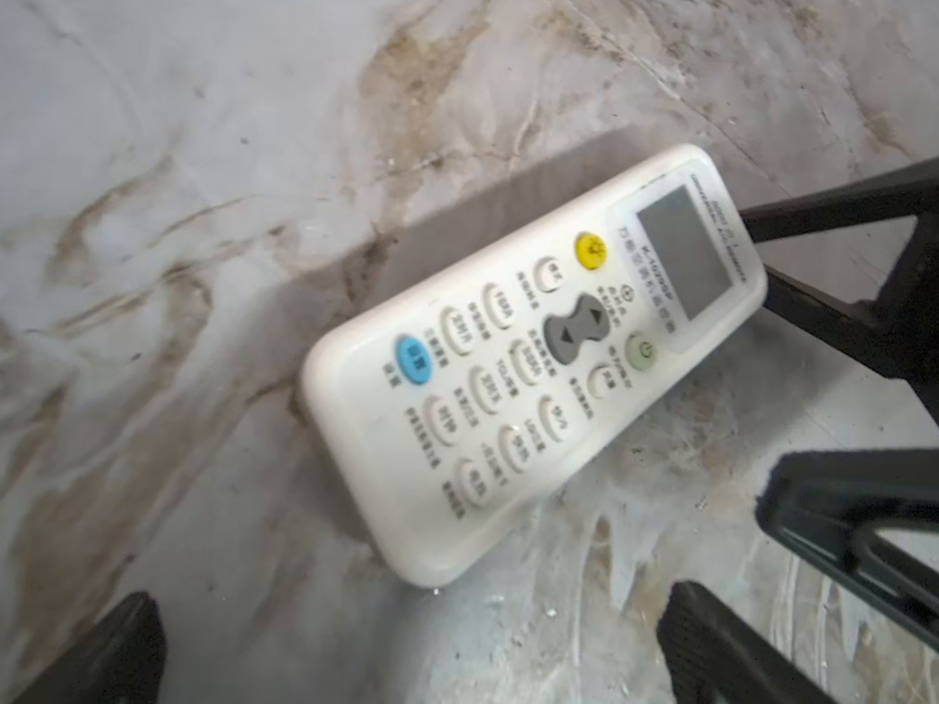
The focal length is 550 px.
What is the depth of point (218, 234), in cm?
11.9
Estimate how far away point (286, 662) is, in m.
0.108
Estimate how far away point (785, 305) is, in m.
0.174
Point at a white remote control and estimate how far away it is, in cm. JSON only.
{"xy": [472, 389], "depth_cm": 11.3}
